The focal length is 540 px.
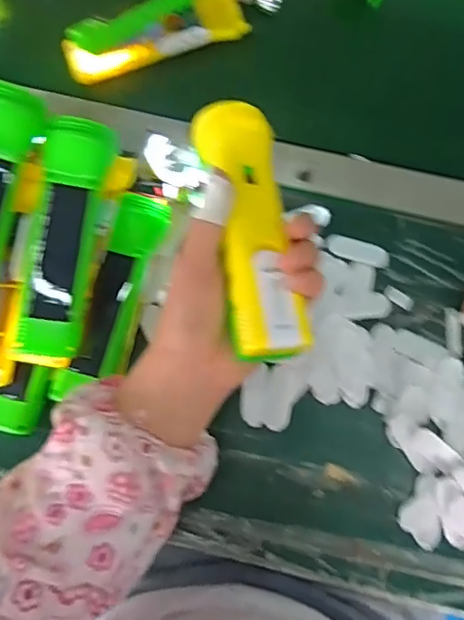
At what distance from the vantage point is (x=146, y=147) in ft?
1.436

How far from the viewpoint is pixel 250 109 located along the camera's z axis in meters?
0.342

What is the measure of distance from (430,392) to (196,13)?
38.9cm

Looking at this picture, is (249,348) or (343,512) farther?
(343,512)

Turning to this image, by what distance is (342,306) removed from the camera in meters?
0.431

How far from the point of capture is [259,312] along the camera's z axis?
297 millimetres

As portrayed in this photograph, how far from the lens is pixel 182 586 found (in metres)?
0.484

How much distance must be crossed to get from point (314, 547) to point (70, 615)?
17.4 cm

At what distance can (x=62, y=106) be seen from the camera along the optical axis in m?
0.494

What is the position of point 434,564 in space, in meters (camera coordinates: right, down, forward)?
(0.152, 0.189, 0.403)

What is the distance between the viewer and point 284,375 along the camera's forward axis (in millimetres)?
429

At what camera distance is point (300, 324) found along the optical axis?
304 mm

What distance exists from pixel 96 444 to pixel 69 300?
11.6 centimetres

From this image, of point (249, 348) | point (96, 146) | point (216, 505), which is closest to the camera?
point (249, 348)

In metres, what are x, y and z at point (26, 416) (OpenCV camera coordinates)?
(-0.149, 0.077, 0.414)

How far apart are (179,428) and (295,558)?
15.7cm

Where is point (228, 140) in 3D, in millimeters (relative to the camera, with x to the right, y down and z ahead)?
(-2, -108, 336)

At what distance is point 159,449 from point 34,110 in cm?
23.1

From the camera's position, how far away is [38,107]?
0.356 m

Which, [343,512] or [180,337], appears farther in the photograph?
[343,512]

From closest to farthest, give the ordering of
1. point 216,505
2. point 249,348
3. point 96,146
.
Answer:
point 249,348 < point 96,146 < point 216,505

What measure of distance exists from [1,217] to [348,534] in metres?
0.335
